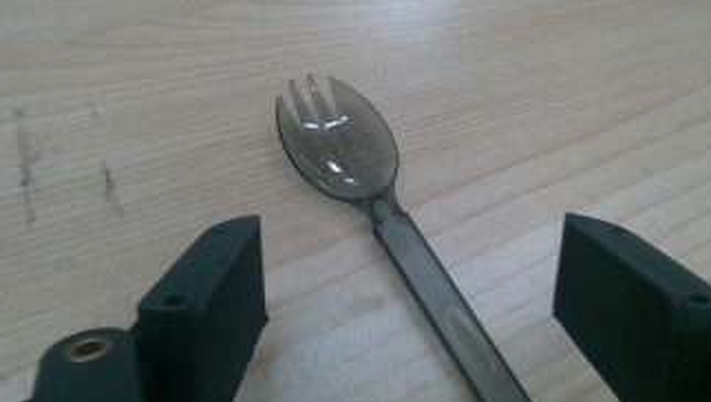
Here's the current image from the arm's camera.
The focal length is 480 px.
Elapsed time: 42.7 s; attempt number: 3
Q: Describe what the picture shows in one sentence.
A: A dark translucent plastic spork lies on a light wood-grain surface, with two dark gripper fingers in the foreground.
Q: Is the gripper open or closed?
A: The gripper is open.
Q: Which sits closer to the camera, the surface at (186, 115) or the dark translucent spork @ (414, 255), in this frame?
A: dark translucent spork @ (414, 255)
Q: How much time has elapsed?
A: The elapsed time is 42.7 s.
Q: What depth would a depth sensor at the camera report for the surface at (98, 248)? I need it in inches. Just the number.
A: 5.0
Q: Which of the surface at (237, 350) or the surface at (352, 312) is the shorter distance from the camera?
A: surface at (237, 350)
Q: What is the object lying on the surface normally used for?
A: Eating food.
